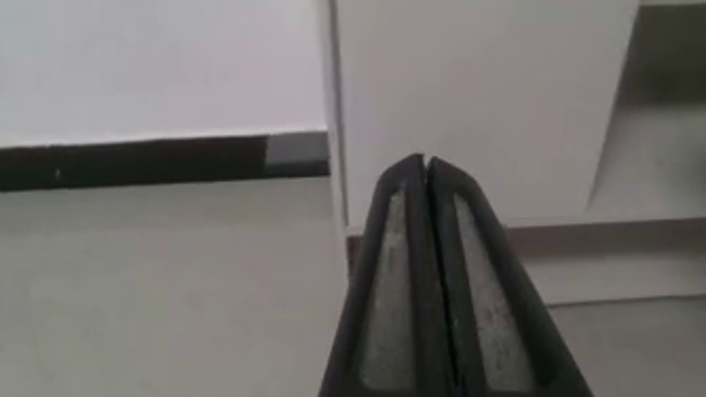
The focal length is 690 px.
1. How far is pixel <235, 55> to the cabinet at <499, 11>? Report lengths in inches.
14.2 inches
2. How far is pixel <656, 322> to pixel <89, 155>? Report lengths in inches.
25.8 inches
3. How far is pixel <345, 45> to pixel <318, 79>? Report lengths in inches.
11.5 inches
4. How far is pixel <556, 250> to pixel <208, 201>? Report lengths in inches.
15.9 inches
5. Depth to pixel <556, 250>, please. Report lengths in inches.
28.8 inches
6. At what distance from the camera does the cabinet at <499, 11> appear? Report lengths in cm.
49.5 centimeters
